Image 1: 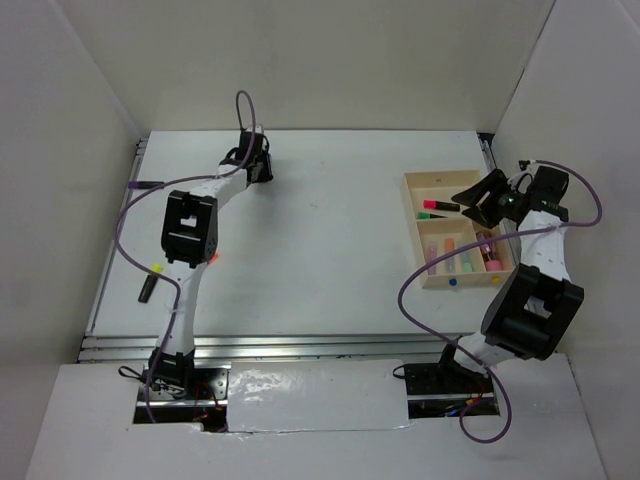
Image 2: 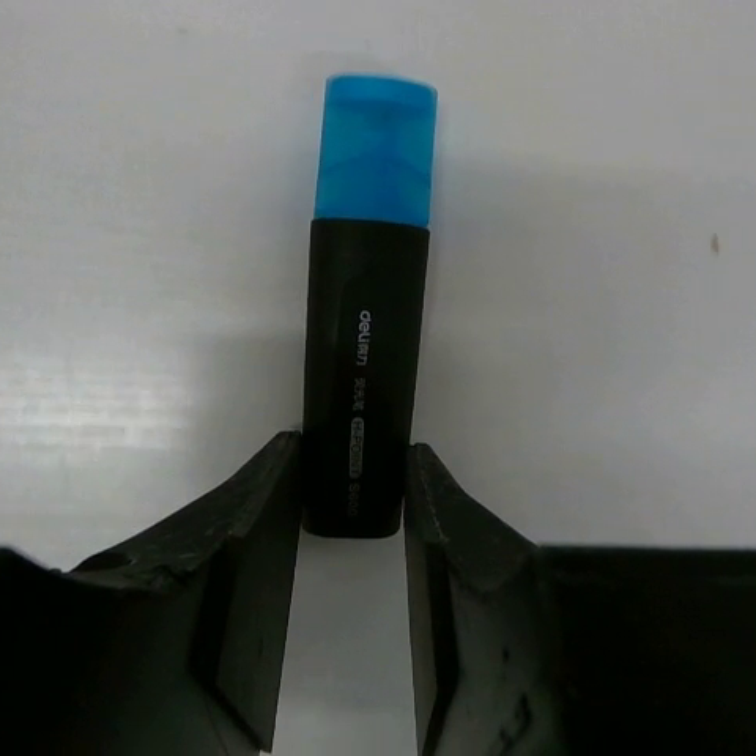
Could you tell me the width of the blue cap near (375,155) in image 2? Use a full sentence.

The span of the blue cap near (375,155) in image 2 from edge to edge is 2.5 cm.

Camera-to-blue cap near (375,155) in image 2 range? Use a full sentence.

The blue cap near (375,155) in image 2 has a depth from the camera of 13.4 cm.

